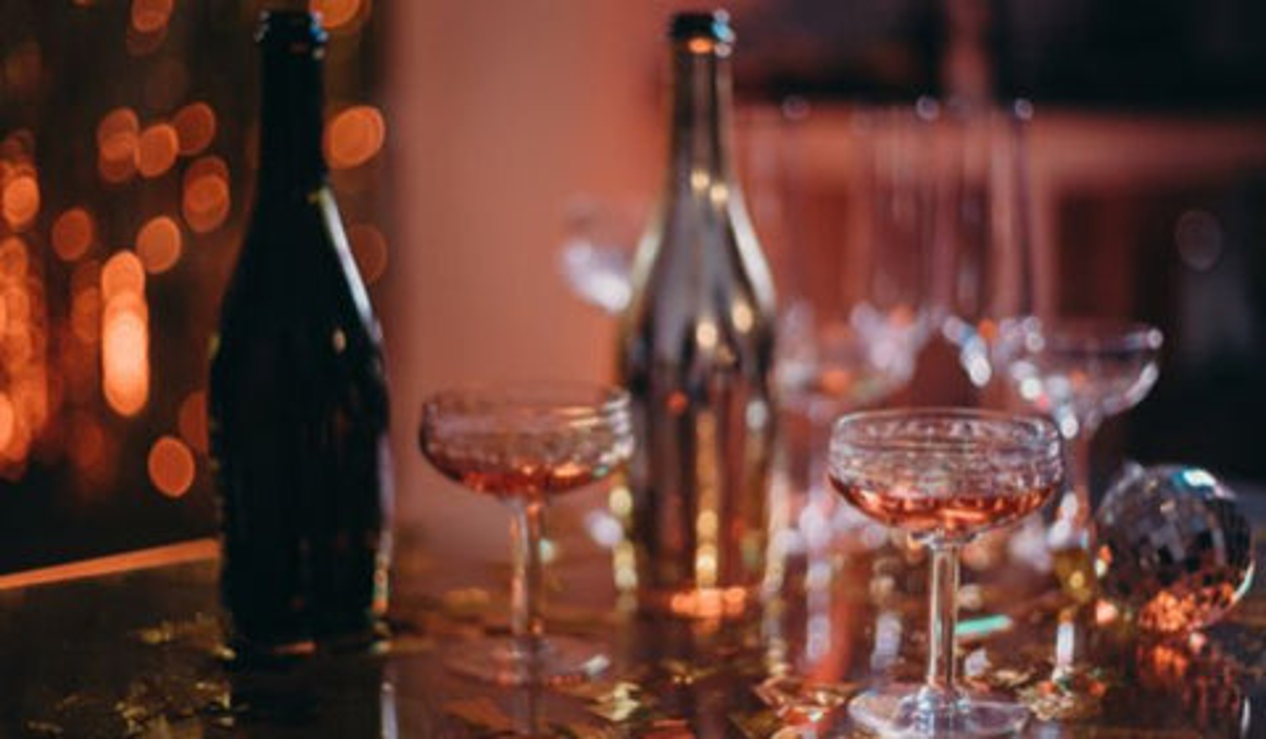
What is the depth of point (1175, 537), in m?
1.39
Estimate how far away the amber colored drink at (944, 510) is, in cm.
125.7
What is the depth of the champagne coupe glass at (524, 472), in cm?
135.9
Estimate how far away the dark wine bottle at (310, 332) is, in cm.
140.1
